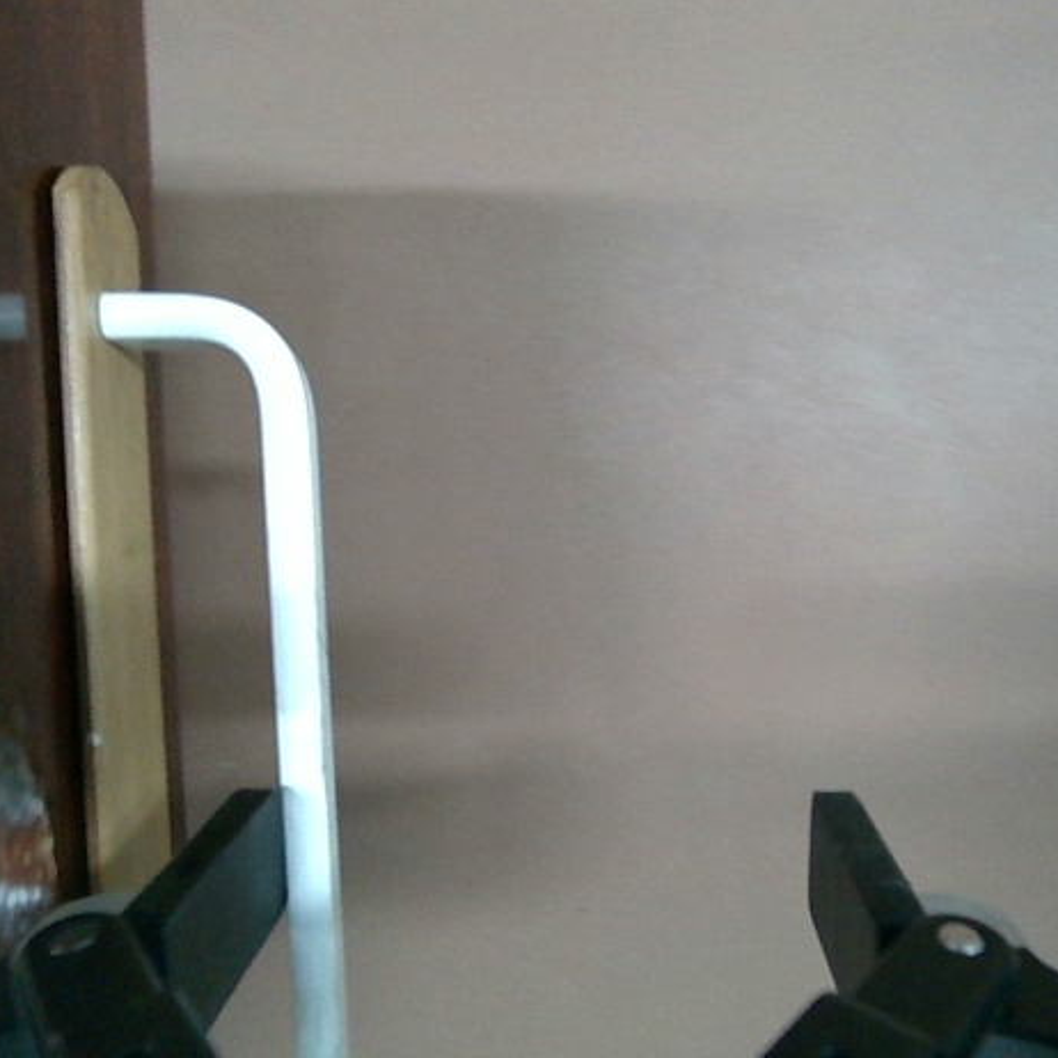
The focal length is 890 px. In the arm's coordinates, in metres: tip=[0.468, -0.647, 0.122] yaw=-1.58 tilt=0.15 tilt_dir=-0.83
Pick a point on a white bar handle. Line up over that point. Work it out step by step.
White bar handle: at (138, 319)
Where the gripper would land: (532, 713)
Gap right in the image ≈ -0.065 m
Gap up in the image ≈ 0.093 m
Image right, in the arm's axes = (cos(yaw), sin(yaw)) = (cos(-1.58), sin(-1.58)) = (-0.009, -1.000)
Image up, in the arm's axes = (-sin(yaw), cos(yaw)) = (1.000, -0.009)
Move = gap right × image right + gap up × image up = -0.065 × (-0.009, -1.000) + 0.093 × (1.000, -0.009) = (0.094, 0.064) m
New position = tip + move = (0.468, -0.647) + (0.094, 0.064) = (0.562, -0.583) m
Length of the move = √(0.094² + 0.064²) = 0.114 m
Already lined up (within 0.02 m)? 0.114 ≥ 0.02, so no
